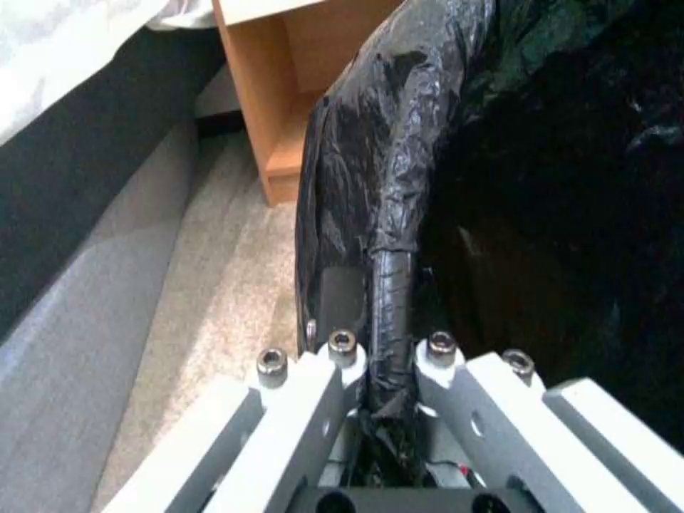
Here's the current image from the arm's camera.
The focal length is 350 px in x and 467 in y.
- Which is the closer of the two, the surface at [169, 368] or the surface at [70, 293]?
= surface at [70, 293]
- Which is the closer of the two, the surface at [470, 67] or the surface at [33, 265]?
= surface at [470, 67]
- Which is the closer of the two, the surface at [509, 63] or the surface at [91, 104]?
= surface at [509, 63]
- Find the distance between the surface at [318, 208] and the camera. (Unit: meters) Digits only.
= 0.146
